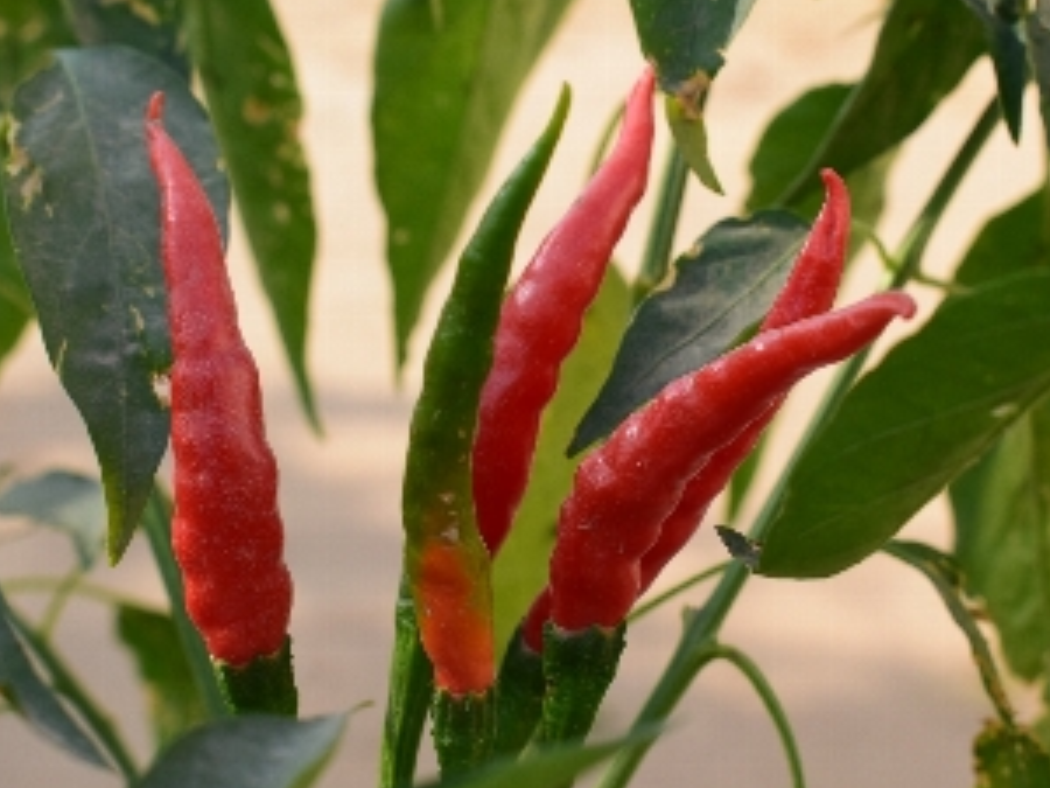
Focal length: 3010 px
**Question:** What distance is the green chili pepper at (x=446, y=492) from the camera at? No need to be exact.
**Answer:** Around 29 cm

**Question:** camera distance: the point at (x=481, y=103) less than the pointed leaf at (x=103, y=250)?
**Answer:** No

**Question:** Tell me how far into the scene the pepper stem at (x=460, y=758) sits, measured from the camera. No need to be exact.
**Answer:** Around 30 cm

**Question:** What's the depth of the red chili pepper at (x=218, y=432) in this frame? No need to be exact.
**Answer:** Around 30 cm

